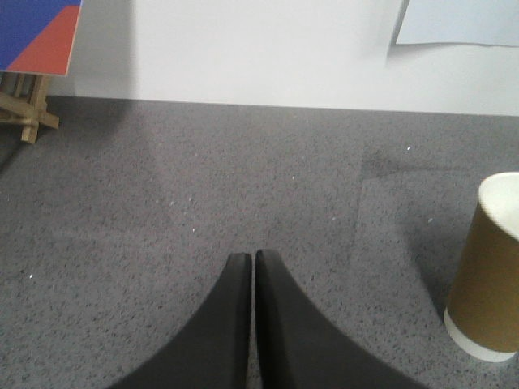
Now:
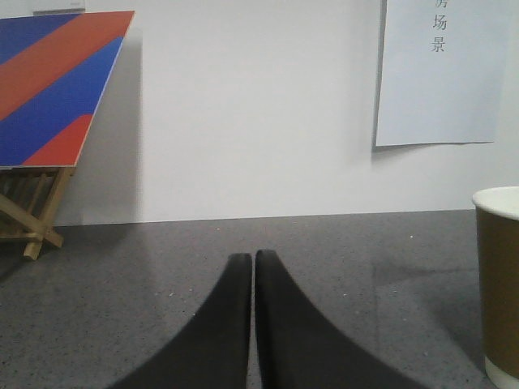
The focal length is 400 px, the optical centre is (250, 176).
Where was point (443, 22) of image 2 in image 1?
out of view
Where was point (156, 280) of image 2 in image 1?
[156, 183]
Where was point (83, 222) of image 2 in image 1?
[77, 93]
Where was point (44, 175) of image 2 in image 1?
hidden
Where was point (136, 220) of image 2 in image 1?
[132, 96]
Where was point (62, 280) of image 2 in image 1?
[64, 174]
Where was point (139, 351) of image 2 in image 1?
[145, 268]
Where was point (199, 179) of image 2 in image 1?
[199, 59]
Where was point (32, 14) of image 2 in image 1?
out of view
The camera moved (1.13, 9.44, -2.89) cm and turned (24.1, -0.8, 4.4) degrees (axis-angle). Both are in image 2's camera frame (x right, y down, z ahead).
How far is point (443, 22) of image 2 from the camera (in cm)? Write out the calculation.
In image 1: out of view, so can't triangulate
Depth by eye ≈ 63.6 cm
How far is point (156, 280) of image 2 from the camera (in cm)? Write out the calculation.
In image 1: (156, 183)
Lens distortion: small
With the camera's turn undone = (156, 183) rotated by (-24.1, 0.8, -4.4) degrees = (160, 371)
Parallax in y = 371 − 280 = 91 px
Pixels from centre = 371 − 176 = 195 px
Depth = (focal length × move down − pixels from centre × move ahead) ÷ parallax = (400 × 9.44 − 195 × (-2.89)) ÷ 91 = (3776 − (-563.55)) ÷ 91 = 4339.55 ÷ 91 = 47.7 cm
